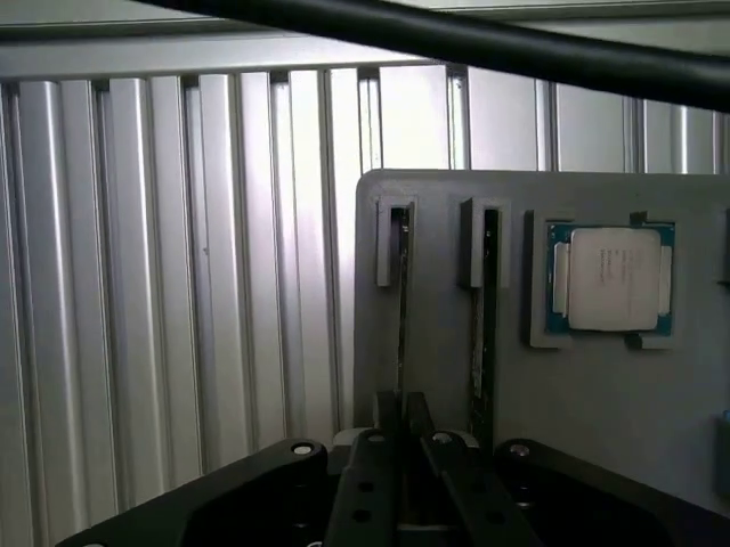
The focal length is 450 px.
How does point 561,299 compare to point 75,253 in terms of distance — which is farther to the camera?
point 75,253

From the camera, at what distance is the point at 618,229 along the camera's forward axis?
0.575ft

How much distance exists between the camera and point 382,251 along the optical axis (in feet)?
0.57

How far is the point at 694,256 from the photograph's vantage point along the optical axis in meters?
0.19

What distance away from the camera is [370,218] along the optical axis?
18.7cm

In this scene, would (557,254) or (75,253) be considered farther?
(75,253)

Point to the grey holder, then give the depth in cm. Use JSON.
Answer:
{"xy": [594, 399], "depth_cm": 19.1}

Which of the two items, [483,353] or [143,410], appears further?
[143,410]

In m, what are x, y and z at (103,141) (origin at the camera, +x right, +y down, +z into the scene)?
(-0.118, -0.062, 0.200)

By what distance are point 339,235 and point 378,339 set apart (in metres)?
0.05

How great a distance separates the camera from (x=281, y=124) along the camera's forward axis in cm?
19.8

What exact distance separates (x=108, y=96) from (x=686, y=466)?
11.91 inches

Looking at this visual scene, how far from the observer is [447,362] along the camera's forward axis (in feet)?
0.62

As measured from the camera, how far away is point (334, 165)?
0.649 ft

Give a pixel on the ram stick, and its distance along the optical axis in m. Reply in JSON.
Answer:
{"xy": [402, 301], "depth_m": 0.185}

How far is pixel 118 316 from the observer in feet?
0.66

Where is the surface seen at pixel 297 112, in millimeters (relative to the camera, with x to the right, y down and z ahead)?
(-30, -73, 197)

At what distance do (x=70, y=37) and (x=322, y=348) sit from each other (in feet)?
0.58

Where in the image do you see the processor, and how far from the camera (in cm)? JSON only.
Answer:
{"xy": [611, 277], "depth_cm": 17.5}
